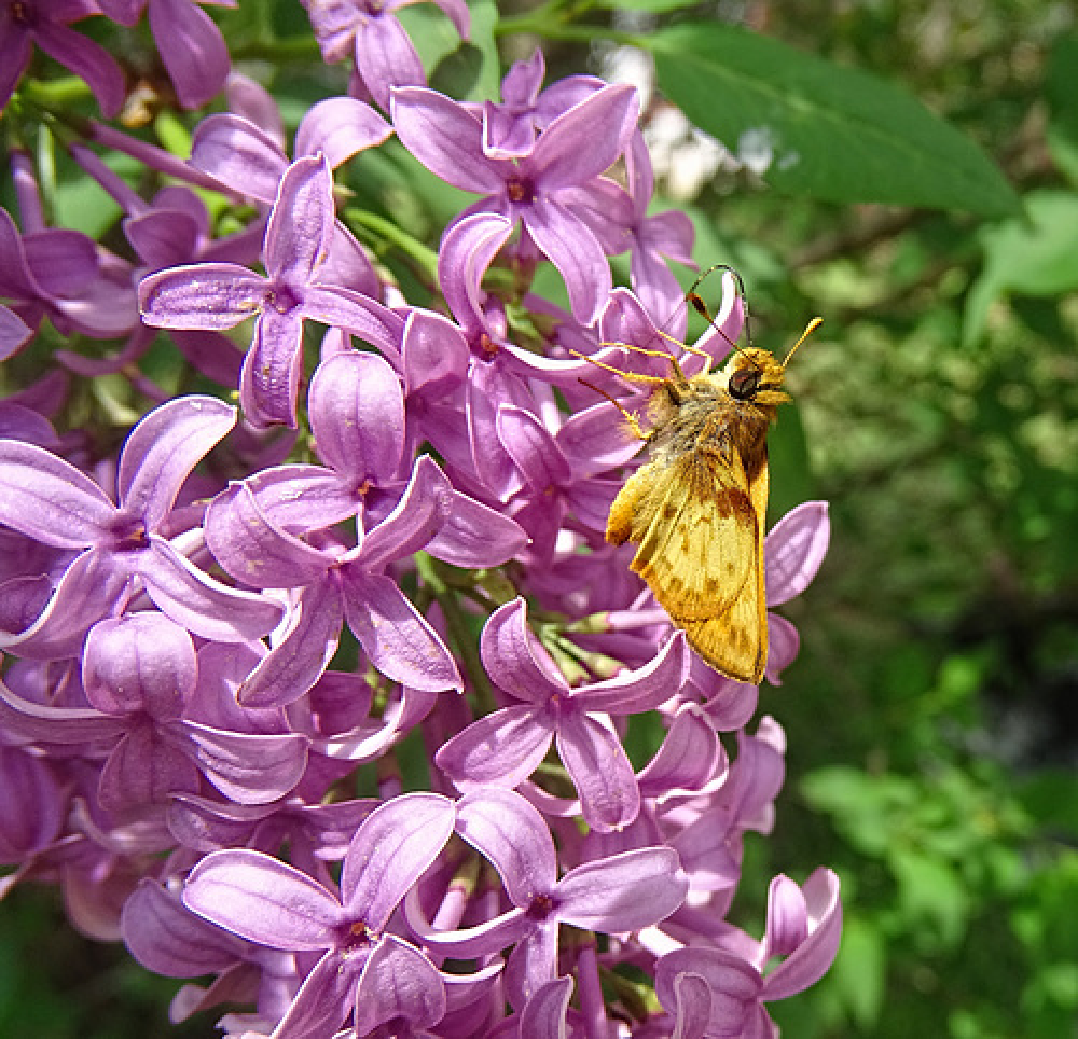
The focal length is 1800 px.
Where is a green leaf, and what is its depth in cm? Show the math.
Location: (820, 126)
Endpoints: (643, 44), (1018, 203)
Size in the image = √((1018 − 643)² + (203 − 44)²) = 407 px
True size ≈ 3.1 cm
Distance = focal length × true size / size in the image = 1800 × 3.1 / 407 = 13.7 cm
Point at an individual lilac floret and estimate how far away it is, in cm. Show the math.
Location: (550, 895)
Endpoints: (410, 899), (684, 893)
Size in the image = √((684 − 410)² + (899 − 893)²) = 274 px
True size ≈ 1.5 cm
Distance = focal length × true size / size in the image = 1800 × 1.5 / 274 = 9.9 cm
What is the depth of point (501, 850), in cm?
9.7
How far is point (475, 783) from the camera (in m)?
0.100
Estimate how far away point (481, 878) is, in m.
0.105
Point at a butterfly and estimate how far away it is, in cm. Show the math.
Location: (706, 503)
Endpoints: (710, 270), (710, 662)
Size in the image = 662 − 270 = 392 px
True size ≈ 2.5 cm
Distance = focal length × true size / size in the image = 1800 × 2.5 / 392 = 11.5 cm
